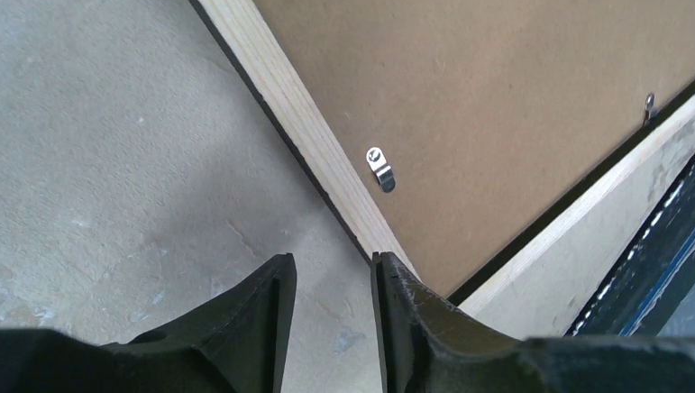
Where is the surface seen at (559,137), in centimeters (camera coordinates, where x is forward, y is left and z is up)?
(21.5, -12.0, 3.3)

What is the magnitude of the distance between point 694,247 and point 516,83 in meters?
0.275

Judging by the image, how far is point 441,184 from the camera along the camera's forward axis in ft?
0.621

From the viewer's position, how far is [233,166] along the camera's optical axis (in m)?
0.156

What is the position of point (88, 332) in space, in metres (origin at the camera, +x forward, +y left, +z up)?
(0.152, 0.101, -0.053)

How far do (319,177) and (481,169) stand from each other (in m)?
0.093

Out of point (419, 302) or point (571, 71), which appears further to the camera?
point (571, 71)

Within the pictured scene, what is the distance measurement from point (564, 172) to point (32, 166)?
25.2 centimetres

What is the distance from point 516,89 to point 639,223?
19.0cm

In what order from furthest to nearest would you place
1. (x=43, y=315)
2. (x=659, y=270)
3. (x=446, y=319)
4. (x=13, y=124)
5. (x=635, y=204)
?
(x=659, y=270), (x=635, y=204), (x=43, y=315), (x=13, y=124), (x=446, y=319)

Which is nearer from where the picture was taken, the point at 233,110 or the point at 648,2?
the point at 233,110

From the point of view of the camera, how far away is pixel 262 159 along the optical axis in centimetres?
16.0

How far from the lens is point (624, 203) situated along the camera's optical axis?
277mm

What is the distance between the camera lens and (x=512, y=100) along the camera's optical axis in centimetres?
19.3

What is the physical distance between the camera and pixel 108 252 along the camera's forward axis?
0.482ft

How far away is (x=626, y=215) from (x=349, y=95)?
0.821ft

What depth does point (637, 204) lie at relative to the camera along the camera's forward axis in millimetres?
285

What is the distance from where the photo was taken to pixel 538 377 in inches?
1.23

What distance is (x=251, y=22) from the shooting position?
4.92 inches

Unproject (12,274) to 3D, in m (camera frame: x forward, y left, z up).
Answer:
(0.136, 0.117, -0.027)

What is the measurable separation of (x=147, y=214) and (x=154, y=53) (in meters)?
0.059

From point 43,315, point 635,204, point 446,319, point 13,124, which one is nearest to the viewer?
point 446,319

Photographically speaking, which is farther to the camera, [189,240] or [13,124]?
[189,240]
